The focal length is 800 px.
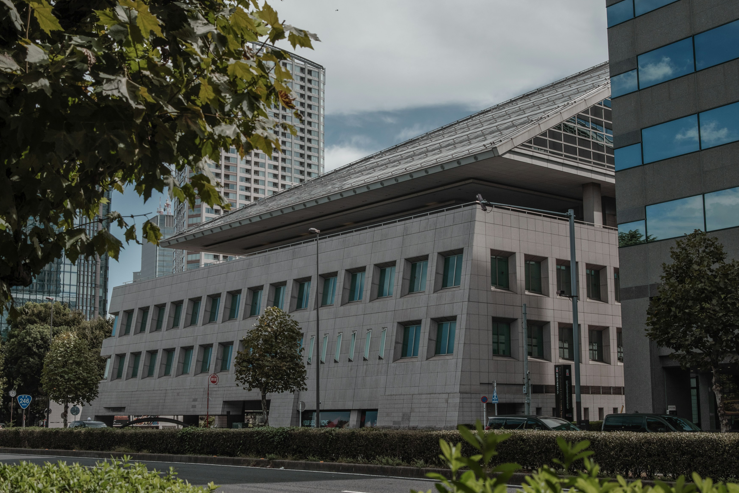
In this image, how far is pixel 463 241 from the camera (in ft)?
142

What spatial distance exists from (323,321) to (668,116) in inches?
990

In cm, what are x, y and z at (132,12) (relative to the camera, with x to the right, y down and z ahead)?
(-159, -158, 538)

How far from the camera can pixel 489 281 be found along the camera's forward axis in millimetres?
43229

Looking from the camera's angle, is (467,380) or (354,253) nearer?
(467,380)

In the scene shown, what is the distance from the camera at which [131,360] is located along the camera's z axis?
66517 mm

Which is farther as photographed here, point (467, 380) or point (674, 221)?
point (467, 380)

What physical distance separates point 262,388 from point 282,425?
27.3 ft

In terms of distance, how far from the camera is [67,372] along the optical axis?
61378 mm

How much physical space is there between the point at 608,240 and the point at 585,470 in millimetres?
29072

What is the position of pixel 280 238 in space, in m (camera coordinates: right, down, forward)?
(-6.90, -0.60, 61.78)

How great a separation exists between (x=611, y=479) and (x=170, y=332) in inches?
2417

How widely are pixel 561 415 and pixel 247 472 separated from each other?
666 inches

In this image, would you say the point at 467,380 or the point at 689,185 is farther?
the point at 467,380

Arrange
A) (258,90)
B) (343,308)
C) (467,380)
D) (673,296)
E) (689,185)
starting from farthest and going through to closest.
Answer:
(343,308) > (467,380) > (689,185) > (673,296) > (258,90)

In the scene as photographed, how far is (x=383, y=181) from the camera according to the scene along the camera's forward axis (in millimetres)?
47541

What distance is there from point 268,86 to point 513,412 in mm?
39124

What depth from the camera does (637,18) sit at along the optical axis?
33.5m

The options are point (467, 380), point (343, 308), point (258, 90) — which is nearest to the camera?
point (258, 90)

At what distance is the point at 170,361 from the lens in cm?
6227

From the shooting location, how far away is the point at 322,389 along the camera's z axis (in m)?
47.8

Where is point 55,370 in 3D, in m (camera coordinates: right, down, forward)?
(-24.01, 9.46, 61.26)

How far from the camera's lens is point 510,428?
25.8 m
